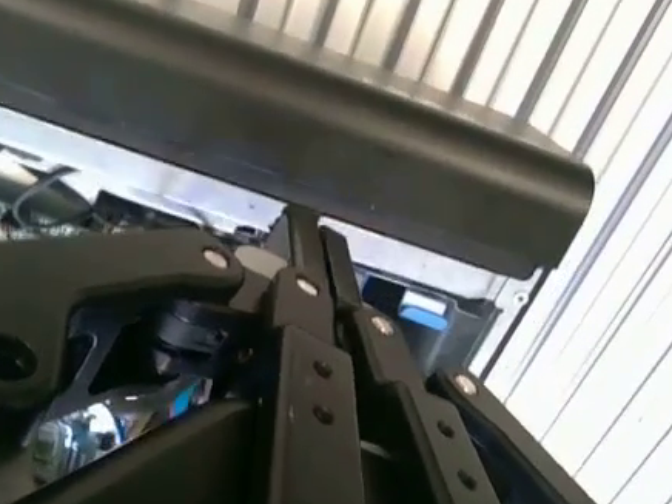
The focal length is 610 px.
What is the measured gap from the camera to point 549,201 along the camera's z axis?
0.187 metres

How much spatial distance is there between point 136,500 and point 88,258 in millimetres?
42

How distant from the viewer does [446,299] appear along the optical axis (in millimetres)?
214

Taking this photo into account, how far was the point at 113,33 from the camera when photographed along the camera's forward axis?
6.48 inches

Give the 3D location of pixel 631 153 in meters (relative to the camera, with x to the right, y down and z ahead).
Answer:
(0.162, -0.054, 0.350)

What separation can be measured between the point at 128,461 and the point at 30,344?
1.9 cm

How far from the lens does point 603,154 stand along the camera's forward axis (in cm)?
35.0

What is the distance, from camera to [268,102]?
0.171 metres

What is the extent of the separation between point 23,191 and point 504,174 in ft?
0.918

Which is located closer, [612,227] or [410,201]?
[410,201]

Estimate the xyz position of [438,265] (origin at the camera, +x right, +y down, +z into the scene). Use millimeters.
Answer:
(32, 4, 193)

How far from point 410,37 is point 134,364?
26.2 centimetres

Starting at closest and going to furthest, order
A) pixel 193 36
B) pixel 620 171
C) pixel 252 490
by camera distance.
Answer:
pixel 252 490 → pixel 193 36 → pixel 620 171

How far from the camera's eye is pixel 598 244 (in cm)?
37.4

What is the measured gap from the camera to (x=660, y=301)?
390 millimetres

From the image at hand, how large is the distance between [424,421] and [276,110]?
0.105 m

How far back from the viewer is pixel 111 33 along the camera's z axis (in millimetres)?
165

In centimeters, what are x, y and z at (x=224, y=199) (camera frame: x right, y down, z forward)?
(-3.4, -1.6, 18.2)

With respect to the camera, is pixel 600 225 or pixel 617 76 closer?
pixel 617 76

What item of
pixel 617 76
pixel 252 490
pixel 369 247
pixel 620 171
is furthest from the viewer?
pixel 620 171

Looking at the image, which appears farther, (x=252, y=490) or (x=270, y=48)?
(x=270, y=48)

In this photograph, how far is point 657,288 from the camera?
38.6 centimetres

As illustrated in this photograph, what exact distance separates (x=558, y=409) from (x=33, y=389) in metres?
0.414
